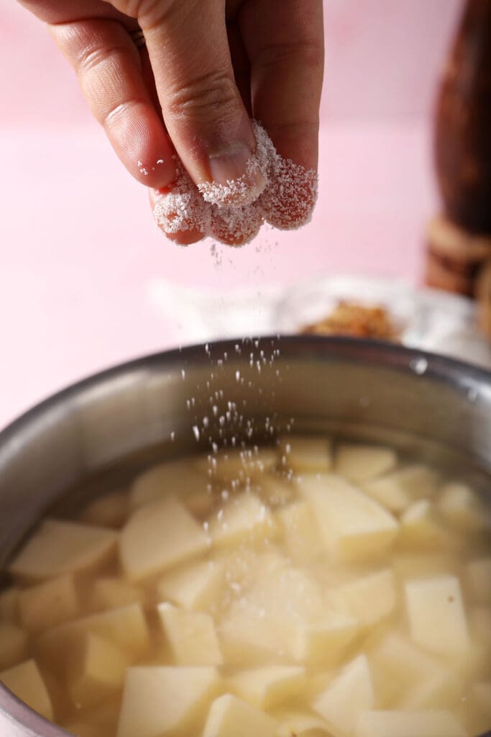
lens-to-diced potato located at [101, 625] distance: 436 mm
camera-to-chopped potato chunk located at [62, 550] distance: 466 mm
